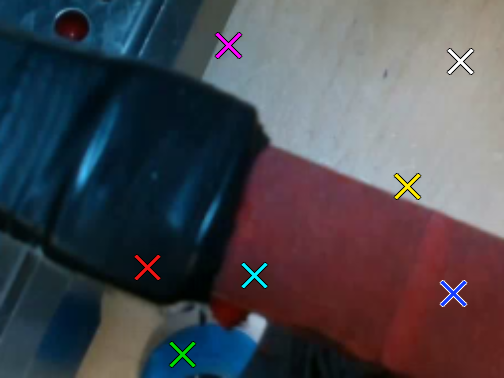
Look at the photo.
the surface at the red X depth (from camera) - 7.7 centimeters
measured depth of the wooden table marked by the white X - 30.0 centimeters
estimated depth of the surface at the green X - 25.9 centimeters
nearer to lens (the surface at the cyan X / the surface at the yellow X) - the surface at the cyan X
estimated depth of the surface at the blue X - 9.2 centimeters
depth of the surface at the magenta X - 29.4 centimeters
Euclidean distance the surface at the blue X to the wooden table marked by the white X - 23.0 centimeters
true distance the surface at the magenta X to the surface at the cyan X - 22.6 centimeters
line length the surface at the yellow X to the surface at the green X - 11.6 centimeters
